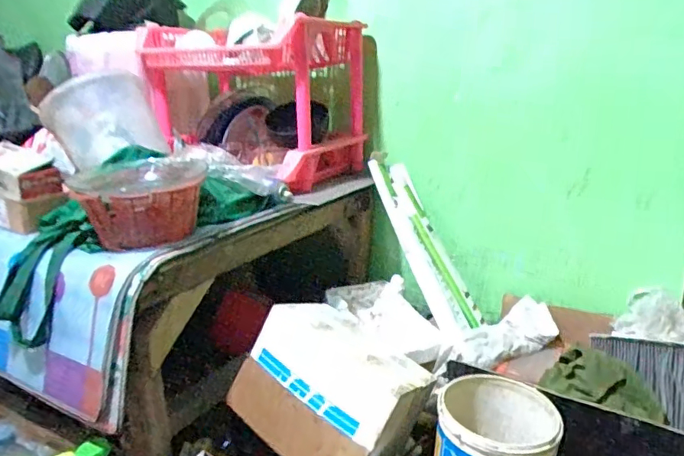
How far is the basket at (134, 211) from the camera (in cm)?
83.8
